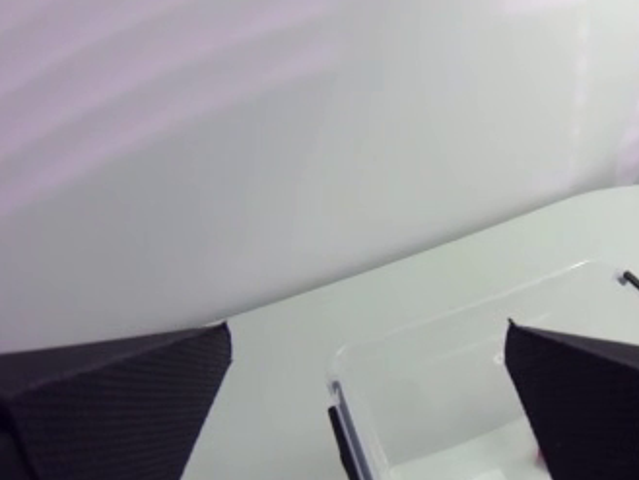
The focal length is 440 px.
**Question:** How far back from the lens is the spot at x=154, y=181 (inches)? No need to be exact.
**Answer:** 22 in.

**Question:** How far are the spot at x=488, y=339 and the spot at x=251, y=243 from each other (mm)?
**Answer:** 395 mm.

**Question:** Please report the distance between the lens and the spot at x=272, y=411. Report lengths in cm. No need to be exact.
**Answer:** 51 cm.

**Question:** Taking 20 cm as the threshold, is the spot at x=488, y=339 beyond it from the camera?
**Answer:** Yep.

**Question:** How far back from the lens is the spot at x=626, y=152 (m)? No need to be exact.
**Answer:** 0.81 m.

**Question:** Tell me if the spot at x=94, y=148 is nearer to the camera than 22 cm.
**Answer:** Nope.

